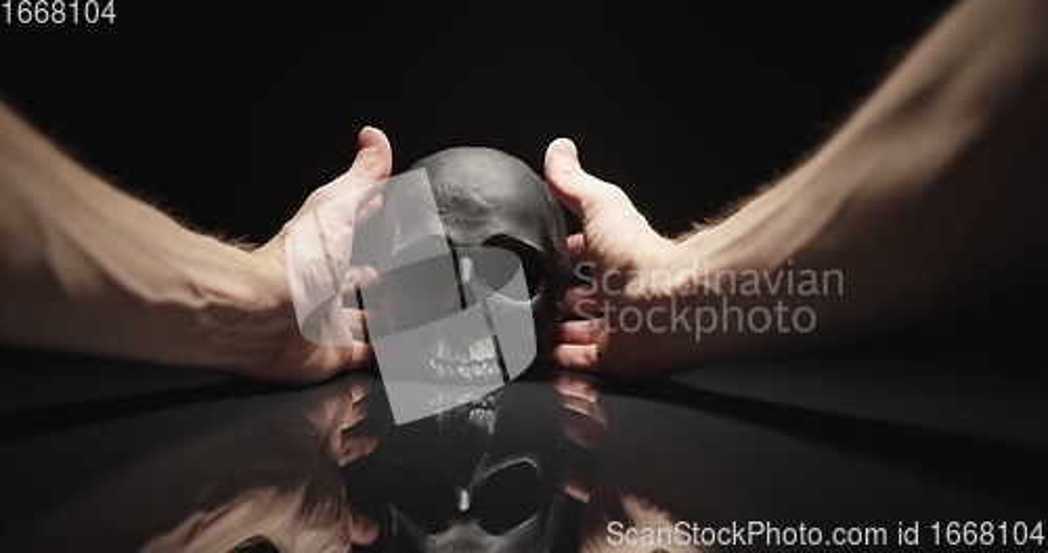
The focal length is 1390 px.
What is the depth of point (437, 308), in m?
0.857
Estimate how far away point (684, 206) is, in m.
1.030
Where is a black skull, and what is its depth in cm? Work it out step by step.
Location: (476, 250)
Opposite edges: (462, 380), (481, 147)
Span in pixels = sqrt((481 - 462)^2 + (380 - 147)^2) = 234 px
Actual span: about 14.5 cm
Distance = focal length * actual span / span in pixels = 1390 * 14.5 / 234 = 86.1 cm
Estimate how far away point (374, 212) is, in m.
0.893
